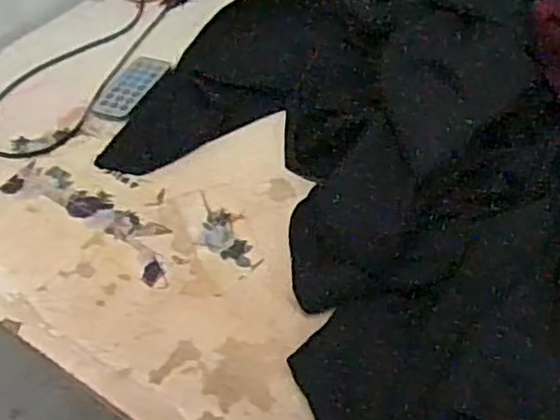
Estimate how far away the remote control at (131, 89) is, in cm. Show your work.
Opposite edges: (154, 59), (101, 119)
Real span across the view ≈ 7.7 cm
Span in the image = √((154 - 101)² + (119 - 59)²) = 80 px
Focal length ≈ 680 px
Distance = focal length · real span / span in the image = 680 · 7.7 / 80 = 65.5 cm
